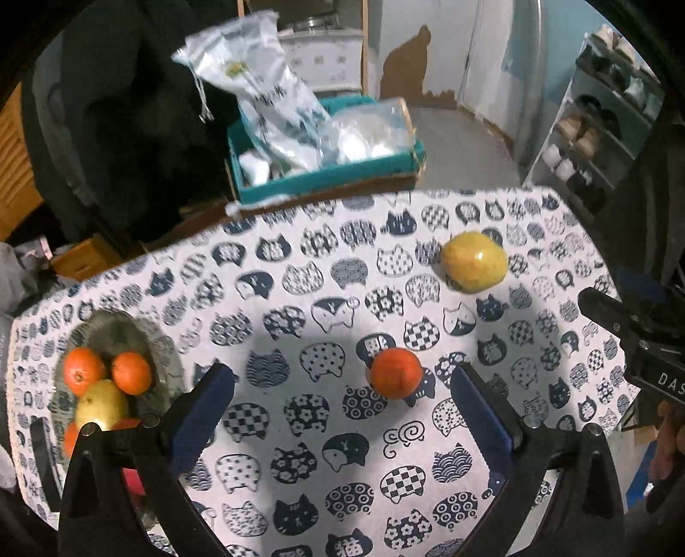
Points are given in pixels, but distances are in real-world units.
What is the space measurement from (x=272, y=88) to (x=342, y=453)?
1.854 feet

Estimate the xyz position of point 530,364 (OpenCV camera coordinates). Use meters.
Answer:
(0.216, 0.086, 0.234)

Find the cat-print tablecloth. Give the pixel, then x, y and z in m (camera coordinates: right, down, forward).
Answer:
(299, 428), at (-0.035, 0.118, 0.198)

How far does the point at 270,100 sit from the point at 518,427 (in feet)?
1.534

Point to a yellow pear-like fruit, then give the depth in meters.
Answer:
(474, 261), 0.240 meters

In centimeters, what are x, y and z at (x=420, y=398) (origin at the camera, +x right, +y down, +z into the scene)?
(7.5, 10.2, 22.3)

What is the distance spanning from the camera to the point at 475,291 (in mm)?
280

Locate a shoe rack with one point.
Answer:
(600, 128)

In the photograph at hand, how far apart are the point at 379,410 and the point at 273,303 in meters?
0.143

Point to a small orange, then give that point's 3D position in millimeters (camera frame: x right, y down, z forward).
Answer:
(395, 372), at (44, 67, 199)

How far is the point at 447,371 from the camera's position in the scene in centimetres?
23.6

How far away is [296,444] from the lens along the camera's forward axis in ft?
0.621

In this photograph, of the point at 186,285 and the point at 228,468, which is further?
the point at 186,285

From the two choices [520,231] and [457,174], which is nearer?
[520,231]

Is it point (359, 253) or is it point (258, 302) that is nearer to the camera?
point (258, 302)

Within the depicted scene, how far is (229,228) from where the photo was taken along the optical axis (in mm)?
282

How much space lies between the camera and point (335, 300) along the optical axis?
0.263 m

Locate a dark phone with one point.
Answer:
(41,462)

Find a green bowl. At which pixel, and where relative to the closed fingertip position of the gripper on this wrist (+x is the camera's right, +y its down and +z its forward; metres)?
(128, 338), offset (-0.256, 0.024, 0.106)

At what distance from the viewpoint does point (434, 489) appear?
171 mm

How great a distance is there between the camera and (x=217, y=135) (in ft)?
1.362

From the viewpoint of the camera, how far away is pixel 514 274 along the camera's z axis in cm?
29.2

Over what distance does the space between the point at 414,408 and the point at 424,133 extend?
53.03 inches
